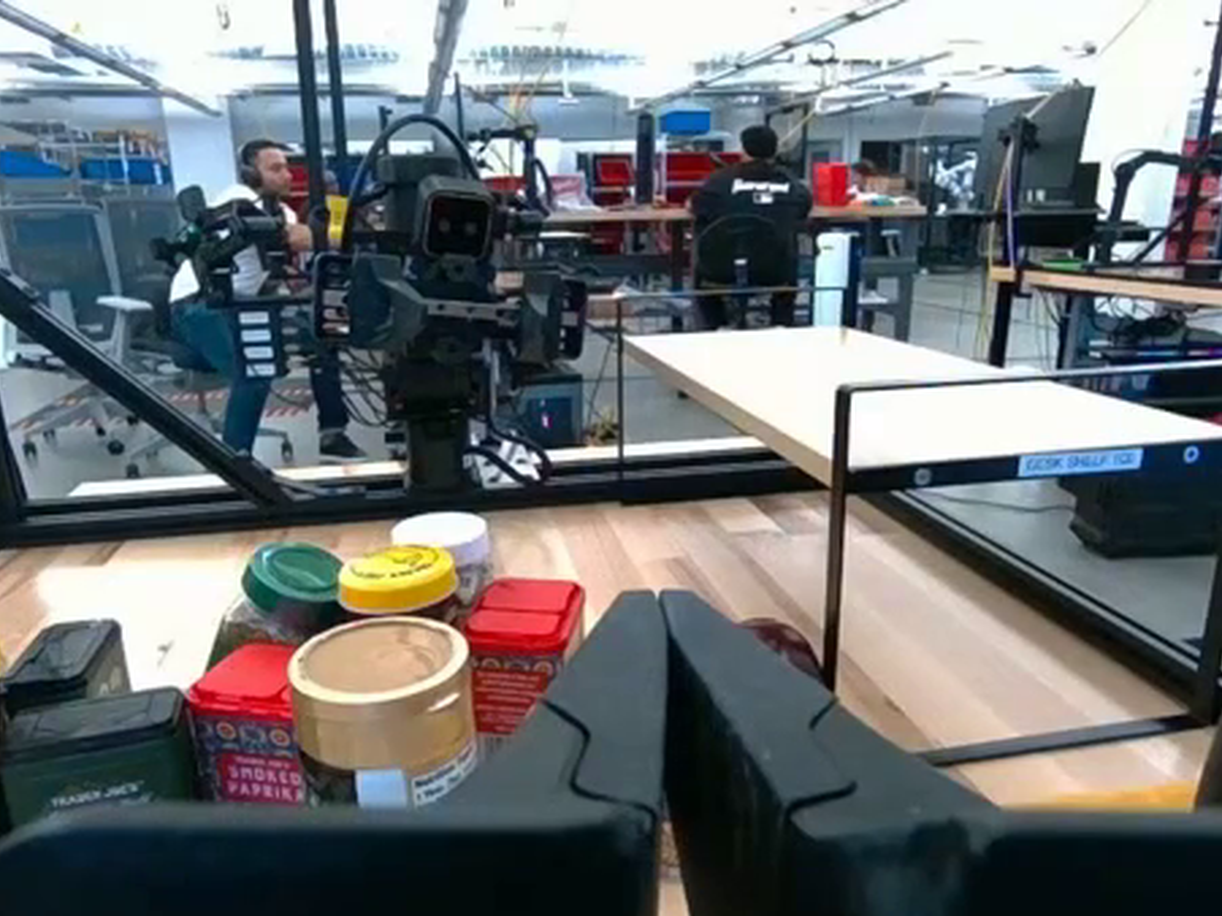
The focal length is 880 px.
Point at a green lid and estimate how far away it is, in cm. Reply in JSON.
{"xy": [293, 570], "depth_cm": 37.8}
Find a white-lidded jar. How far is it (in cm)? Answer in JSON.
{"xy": [451, 529], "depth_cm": 42.5}
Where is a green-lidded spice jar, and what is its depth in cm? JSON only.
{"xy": [96, 754], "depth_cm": 30.9}
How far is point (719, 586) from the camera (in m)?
0.615
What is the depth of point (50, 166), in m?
4.019
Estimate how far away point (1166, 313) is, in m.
3.201
